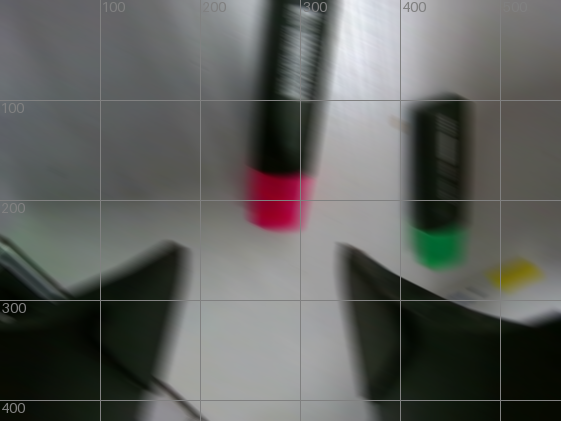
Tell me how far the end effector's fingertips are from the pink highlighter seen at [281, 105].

approx. 0.062 m

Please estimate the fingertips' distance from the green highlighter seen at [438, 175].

approx. 0.101 m

